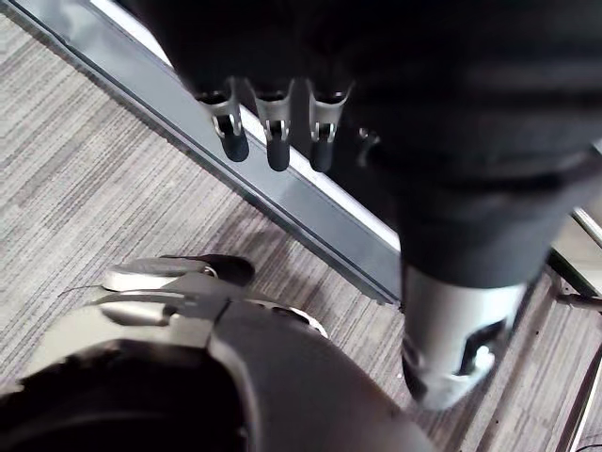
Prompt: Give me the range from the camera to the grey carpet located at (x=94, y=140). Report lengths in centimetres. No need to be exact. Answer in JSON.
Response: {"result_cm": 52}

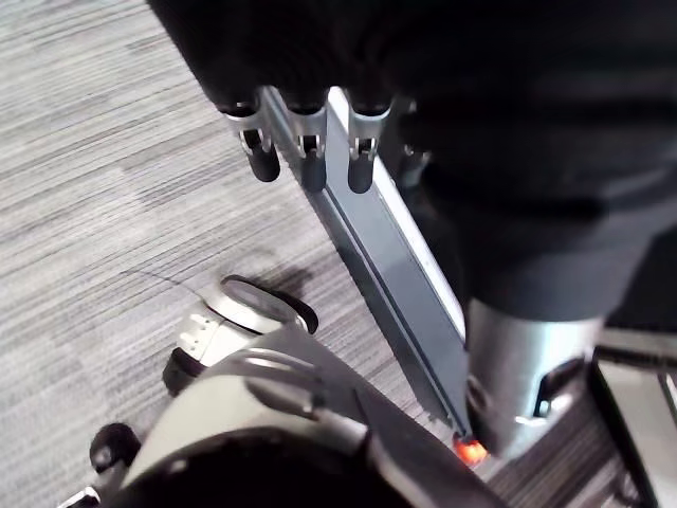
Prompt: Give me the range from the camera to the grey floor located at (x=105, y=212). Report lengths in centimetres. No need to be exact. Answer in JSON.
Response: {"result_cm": 50}

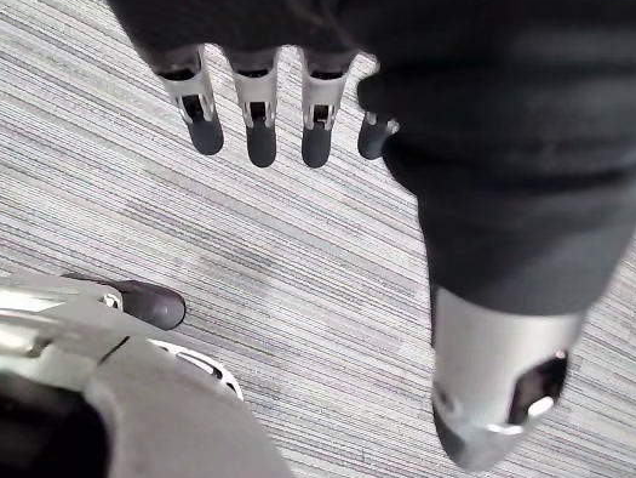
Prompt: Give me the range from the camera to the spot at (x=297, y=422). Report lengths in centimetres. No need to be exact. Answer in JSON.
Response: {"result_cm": 56}

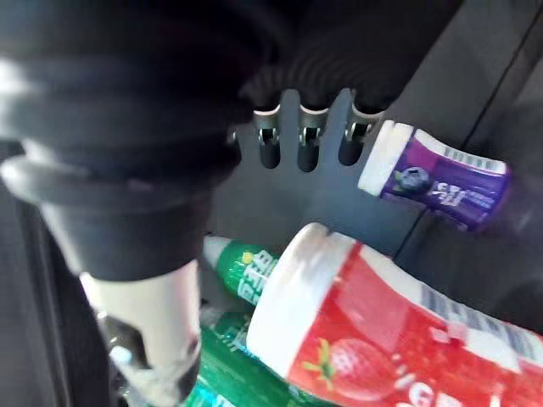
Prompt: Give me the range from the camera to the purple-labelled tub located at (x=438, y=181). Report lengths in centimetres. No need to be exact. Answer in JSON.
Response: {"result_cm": 19}

